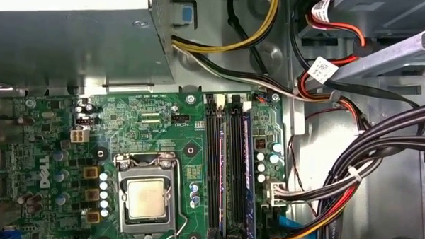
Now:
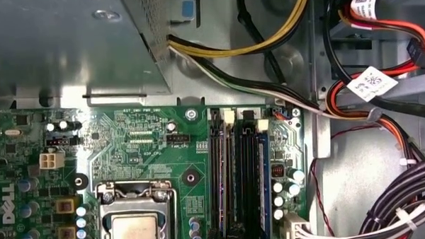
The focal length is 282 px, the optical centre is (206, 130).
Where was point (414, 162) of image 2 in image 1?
[364, 131]
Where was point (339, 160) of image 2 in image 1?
[313, 138]
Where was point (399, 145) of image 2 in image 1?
[354, 120]
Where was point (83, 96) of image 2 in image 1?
[103, 85]
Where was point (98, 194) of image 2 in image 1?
[117, 163]
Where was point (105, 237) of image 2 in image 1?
[123, 197]
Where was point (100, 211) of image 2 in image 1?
[118, 177]
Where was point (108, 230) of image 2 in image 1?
[125, 192]
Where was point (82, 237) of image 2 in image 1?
[104, 197]
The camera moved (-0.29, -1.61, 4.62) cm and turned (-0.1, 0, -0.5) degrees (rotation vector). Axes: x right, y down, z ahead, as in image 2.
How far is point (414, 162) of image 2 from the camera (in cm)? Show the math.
In image 1: (364, 131)
Lens distortion: small
Without the rotation = (364, 131) rotated by (0.1, 0, 0.5) degrees = (364, 132)
Disparity in x = 364 - 414 = -50 px
Pixels from centre = 364 - 206 = 158 px
Depth = (focal length * move right - pixels from centre * move ahead) / disparity = (282 * (-0.29) - 158 * 4.62) / (-50) = (-81.78 - 729.96) / (-50) = -811.74 / (-50) = 16.2 cm
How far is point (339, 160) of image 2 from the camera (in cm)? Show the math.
In image 1: (313, 138)
Lens distortion: small
Without the rotation = (313, 138) rotated by (0.1, 0, 0.5) degrees = (313, 138)
Disparity in x = 313 - 339 = -26 px
Pixels from centre = 313 - 206 = 107 px
Depth = (focal length * move right - pixels from centre * move ahead) / disparity = (282 * (-0.29) - 107 * 4.62) / (-26) = (-81.78 - 494.34) / (-26) = -576.12 / (-26) = 22.2 cm
